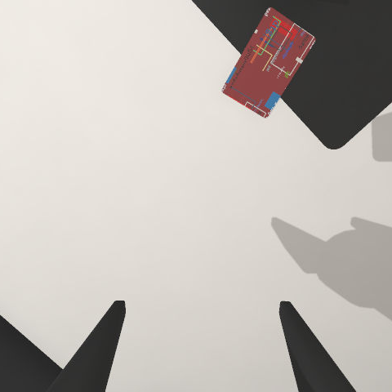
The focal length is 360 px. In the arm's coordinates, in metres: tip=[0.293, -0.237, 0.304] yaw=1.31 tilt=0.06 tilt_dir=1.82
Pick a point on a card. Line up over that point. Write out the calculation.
Card: pixel (268, 63)
Spot straight below the gripper: (192, 157)
Offset right in the picture ≈ 0.073 m
Offset up in the picture ≈ 0.092 m
Picture right, in the arm's axes = (cos(yaw), sin(yaw)) = (cos(1.31), sin(1.31)) = (0.258, 0.966)
Picture up, in the arm's axes = (-sin(yaw), cos(yaw)) = (-0.966, 0.258)
Move = offset right × picture right + offset up × picture up = 0.073 × (0.258, 0.966) + 0.092 × (-0.966, 0.258) = (-0.070, 0.094) m
New position = tip + move = (0.293, -0.237) + (-0.070, 0.094) = (0.223, -0.143) m
Distance to move = √((-0.070)² + 0.094²) = 0.117 m
Already lined up (within 0.02 m)? 0.117 ≥ 0.02, so no
